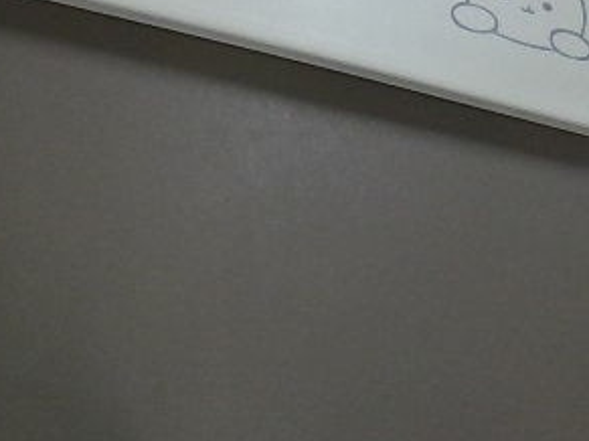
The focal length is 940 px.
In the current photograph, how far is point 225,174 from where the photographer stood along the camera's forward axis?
0.298 meters

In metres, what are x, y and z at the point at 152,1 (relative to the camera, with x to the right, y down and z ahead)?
(-0.047, -0.072, 0.308)

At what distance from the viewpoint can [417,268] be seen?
1.022 feet

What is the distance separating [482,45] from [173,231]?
0.142 metres

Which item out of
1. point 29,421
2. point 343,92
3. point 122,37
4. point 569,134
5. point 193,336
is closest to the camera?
point 29,421

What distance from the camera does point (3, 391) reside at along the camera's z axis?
0.828 ft

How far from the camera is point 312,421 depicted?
28.1 centimetres

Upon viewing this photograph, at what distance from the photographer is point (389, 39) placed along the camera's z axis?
338 millimetres

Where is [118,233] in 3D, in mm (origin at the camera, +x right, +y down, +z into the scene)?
(-53, 4, 279)

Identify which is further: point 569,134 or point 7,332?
point 569,134

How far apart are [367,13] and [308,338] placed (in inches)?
4.82

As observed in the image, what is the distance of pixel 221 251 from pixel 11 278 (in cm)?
6.4

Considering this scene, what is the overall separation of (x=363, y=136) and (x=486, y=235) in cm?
5.4

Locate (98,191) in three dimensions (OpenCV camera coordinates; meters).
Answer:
(-0.059, -0.009, 0.282)

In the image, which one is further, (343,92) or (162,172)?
(343,92)

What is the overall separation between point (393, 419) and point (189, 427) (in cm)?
6.5

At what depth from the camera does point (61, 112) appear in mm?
286

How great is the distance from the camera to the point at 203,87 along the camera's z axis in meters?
0.306

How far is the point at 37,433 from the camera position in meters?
0.252

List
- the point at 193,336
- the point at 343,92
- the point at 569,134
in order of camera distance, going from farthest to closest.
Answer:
1. the point at 569,134
2. the point at 343,92
3. the point at 193,336

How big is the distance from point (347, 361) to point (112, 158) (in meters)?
0.095

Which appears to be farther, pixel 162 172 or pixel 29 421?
pixel 162 172

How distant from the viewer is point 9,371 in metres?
0.255
